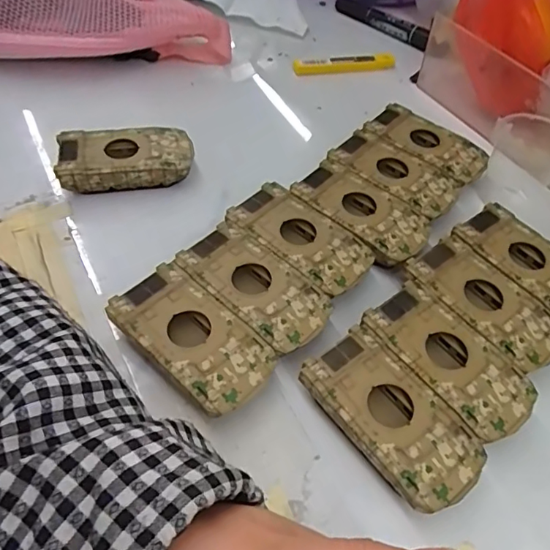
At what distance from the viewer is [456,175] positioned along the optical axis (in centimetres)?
39.3

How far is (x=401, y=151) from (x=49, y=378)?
30.7cm

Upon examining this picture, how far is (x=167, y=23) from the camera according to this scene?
1.537 ft

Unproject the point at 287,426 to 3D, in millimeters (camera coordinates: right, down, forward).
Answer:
(7, 83, 281)

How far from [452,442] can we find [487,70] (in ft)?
1.097

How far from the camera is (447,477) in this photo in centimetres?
25.0

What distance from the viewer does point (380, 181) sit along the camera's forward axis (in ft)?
1.233

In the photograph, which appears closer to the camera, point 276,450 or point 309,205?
point 276,450

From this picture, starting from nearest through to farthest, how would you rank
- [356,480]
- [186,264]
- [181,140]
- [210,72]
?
[356,480], [186,264], [181,140], [210,72]

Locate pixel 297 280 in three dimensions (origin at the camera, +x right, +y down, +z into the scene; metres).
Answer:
(0.014, 0.003, 0.316)

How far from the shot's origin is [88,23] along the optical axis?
1.504ft

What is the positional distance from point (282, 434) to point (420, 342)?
9.4 cm

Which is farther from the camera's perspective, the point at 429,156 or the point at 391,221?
the point at 429,156

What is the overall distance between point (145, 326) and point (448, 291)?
0.185 metres

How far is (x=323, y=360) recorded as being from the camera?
280 millimetres

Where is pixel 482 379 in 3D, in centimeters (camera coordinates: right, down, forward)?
(11.4, 5.7, 28.1)

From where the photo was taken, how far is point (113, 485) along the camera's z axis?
166mm

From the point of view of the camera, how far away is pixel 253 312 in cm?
29.8

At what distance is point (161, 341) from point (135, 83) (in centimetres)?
34.0

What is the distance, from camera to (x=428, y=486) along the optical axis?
0.246 meters

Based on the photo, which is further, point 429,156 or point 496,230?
point 429,156

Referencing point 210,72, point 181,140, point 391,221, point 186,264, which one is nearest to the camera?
point 186,264

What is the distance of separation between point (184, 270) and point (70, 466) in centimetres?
15.6
